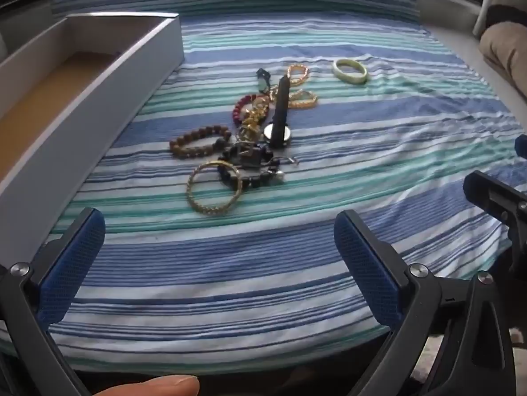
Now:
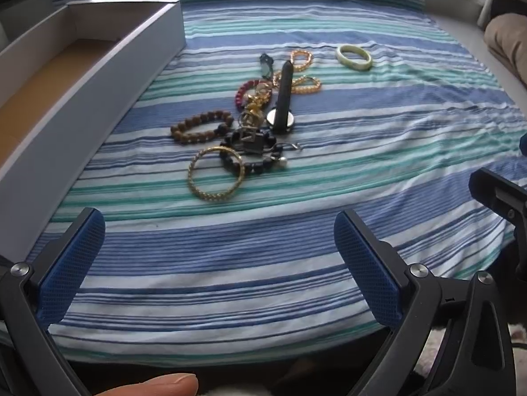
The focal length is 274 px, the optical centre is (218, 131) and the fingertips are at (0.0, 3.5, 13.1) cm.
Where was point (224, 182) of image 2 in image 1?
[222, 196]
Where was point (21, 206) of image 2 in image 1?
[22, 217]
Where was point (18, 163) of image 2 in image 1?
[19, 176]
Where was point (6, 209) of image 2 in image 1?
[8, 221]
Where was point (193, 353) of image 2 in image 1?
[193, 361]
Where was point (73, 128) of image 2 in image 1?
[73, 142]
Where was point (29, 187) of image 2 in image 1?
[30, 200]
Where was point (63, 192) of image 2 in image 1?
[63, 204]
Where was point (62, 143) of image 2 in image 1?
[62, 157]
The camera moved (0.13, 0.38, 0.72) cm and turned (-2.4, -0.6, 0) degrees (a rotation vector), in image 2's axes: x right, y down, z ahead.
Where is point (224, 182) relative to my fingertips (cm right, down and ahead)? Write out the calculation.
In image 1: (222, 196)
Lens distortion: small
Corrected for the turn = (222, 196) rotated by (2.4, 0.6, 0) degrees = (225, 184)
Parallax in y = 184 - 182 = 2 px, too small to triangulate
Estimated depth ≈ 31.0 cm
Right of the camera = (x - centre x) × depth / focal length = (224 - 218) × 31.0 / 274 = 0.7 cm
Down from the camera = (y - centre y) × depth / focal length = (182 - 131) × 31.0 / 274 = 5.8 cm
From the fingertips = (right, down, depth) - fingertips = (0.7, 5.8, 31.0) - (0.0, 3.5, 13.1) = (0.7, 2.3, 17.9) cm
Between the fingers? no
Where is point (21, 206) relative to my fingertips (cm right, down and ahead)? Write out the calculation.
In image 1: (22, 217)
Lens distortion: too large to triangulate
Estimated depth ≈ 23.3 cm
Right of the camera ≈ -21.5 cm
Down from the camera ≈ 8.2 cm
From the fingertips = (right, down, depth) - fingertips = (-21.5, 8.2, 23.3) - (0.0, 3.5, 13.1) = (-21.5, 4.7, 10.2) cm
Between the fingers? no
